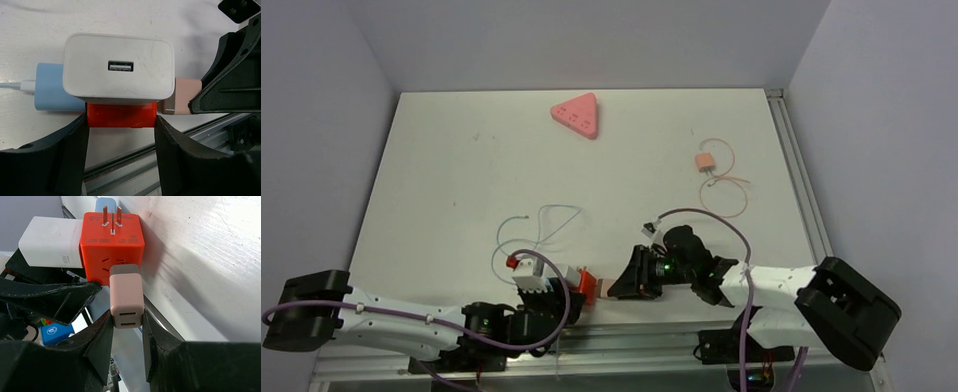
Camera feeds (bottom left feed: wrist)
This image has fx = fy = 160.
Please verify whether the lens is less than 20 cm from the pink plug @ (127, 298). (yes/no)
Yes.

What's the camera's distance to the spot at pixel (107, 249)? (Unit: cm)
It's roughly 14.7 cm from the lens.

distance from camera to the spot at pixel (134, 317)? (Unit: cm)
Approximately 11.9 cm.

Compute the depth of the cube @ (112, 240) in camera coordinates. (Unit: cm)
About 14.8 cm.

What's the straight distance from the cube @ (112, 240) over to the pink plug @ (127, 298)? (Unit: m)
It comes to 0.060 m.

